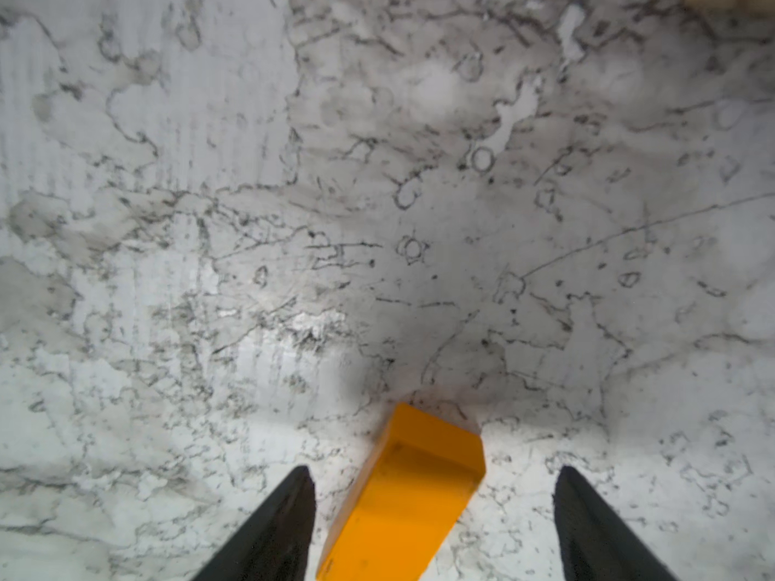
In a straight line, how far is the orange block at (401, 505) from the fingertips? 0.013 m
